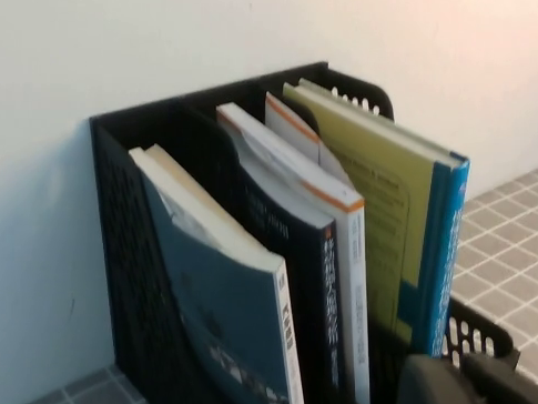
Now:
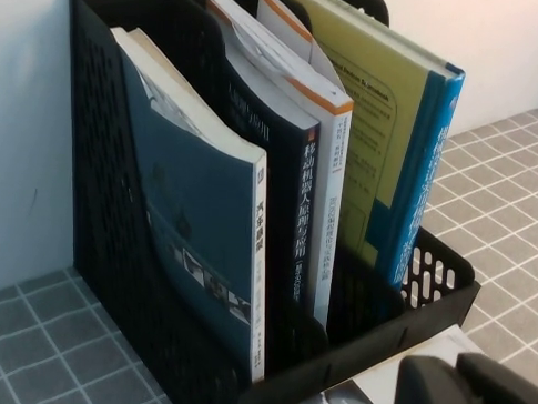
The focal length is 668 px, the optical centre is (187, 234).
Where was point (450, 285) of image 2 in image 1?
[490, 353]
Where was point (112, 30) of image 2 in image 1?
[131, 152]
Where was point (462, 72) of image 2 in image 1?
[466, 159]
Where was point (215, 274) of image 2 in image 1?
[251, 371]
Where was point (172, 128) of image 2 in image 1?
[195, 240]
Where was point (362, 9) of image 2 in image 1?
[365, 101]
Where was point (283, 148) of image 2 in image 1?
[303, 243]
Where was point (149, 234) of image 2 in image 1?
[184, 334]
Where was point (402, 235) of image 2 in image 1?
[433, 313]
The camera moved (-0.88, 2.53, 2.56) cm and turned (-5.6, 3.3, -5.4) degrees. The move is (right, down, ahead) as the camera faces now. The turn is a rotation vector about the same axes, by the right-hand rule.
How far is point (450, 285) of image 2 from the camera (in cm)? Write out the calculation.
In image 1: (490, 353)
Lens distortion: small
Corrected for the turn = (490, 353) rotated by (5.6, -3.3, 5.4) degrees = (432, 310)
Parallax in y = 310 - 285 = 25 px
Pixels from centre = 310 - 234 = 76 px
Depth = (focal length * move down - pixels from centre * move ahead) / parallax = (668 * 2.53 - 76 * 2.56) / 25 = (1690.04 - 194.56) / 25 = 1495.48 / 25 = 59.8 cm
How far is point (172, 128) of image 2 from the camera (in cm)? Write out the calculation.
In image 1: (195, 240)
Lens distortion: small
Corrected for the turn = (195, 240) rotated by (5.6, -3.3, 5.4) degrees = (159, 174)
Parallax in y = 174 - 128 = 46 px
Pixels from centre = 174 - 234 = -60 px
Depth = (focal length * move down - pixels from centre * move ahead) / parallax = (668 * 2.53 - (-60) * 2.56) / 46 = (1690.04 - (-153.6)) / 46 = 1843.64 / 46 = 40.1 cm
